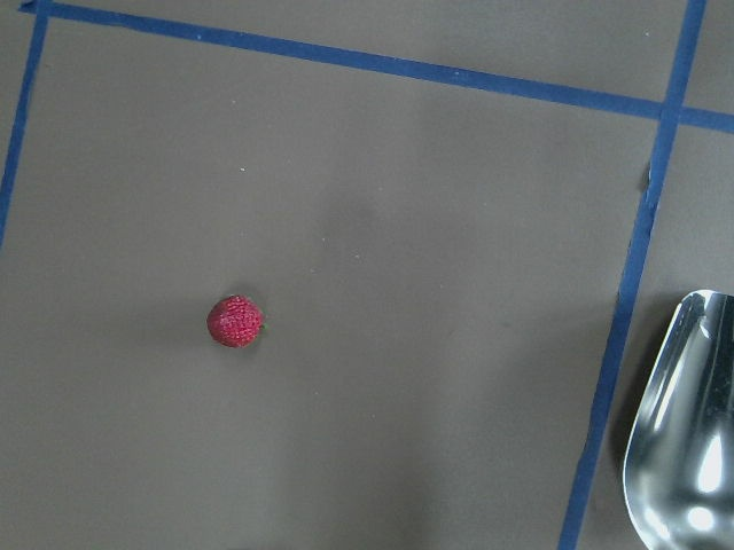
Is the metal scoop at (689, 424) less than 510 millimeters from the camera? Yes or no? yes
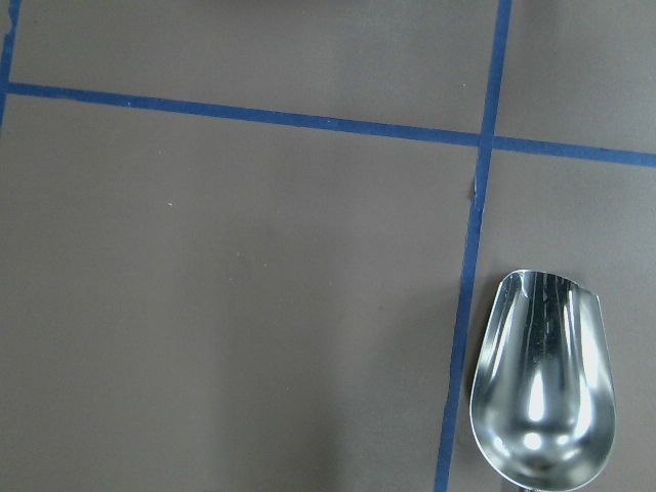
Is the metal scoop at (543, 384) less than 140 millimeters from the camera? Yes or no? no
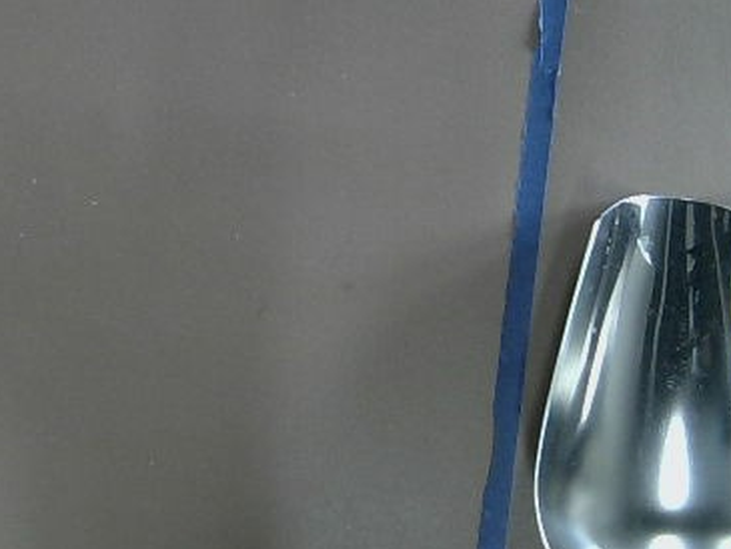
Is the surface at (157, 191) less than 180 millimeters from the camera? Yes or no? no
